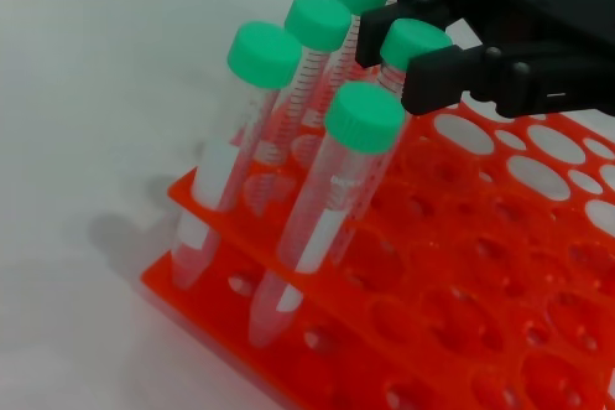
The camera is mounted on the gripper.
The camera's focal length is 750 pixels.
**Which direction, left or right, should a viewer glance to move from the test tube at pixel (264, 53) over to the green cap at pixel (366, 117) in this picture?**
right

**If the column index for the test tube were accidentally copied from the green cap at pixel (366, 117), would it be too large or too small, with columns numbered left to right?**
too large

